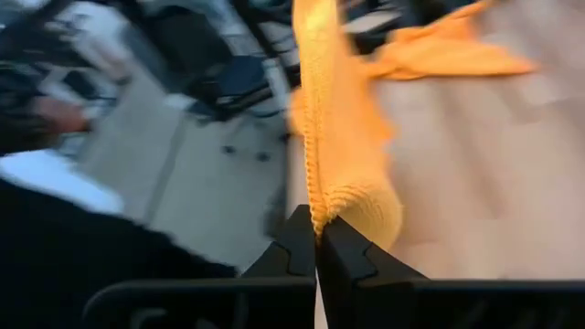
**Question:** The surface at (94, 163) farther than the surface at (513, 127) by? [centimeters] No need to be exact. Spell it out.
**Answer:** Three hundred five centimetres

**Question:** The surface at (79, 156) farther than the surface at (205, 217) by? [centimeters] No need to be exact. Spell it out.
**Answer:** One hundred forty-eight centimetres

**Question:** The surface at (89, 20) farther than the surface at (462, 238) by? [centimeters] No need to be exact. Spell it out.
**Answer:** Two hundred sixty-two centimetres

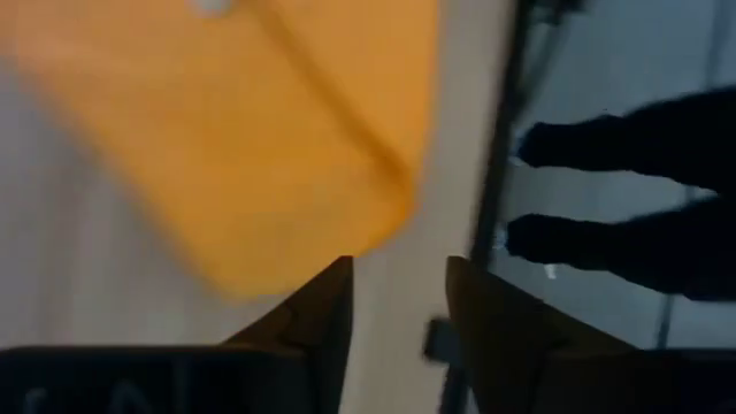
**Question:** The surface at (432, 225) farther than the surface at (192, 18) by? [centimeters] No need to be exact. Spell it out.
**Answer:** Six centimetres

**Question:** The surface at (449, 73) farther than the surface at (24, 156) by? [centimeters] No need to be exact. Spell it out.
**Answer:** Eight centimetres

